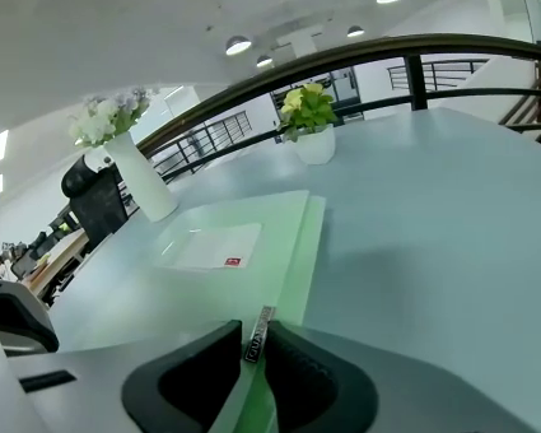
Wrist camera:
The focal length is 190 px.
viewer distance to point [246, 260]	16 cm.
point [287, 210] ↔ point [162, 192] distance	40 cm.
distant one of point [287, 210], point [321, 131]	Point [321, 131].
more distant of point [162, 192] / point [87, 303]	Point [162, 192].
viewer distance to point [322, 135]	36 cm.
point [140, 187] z distance from camera	43 cm.
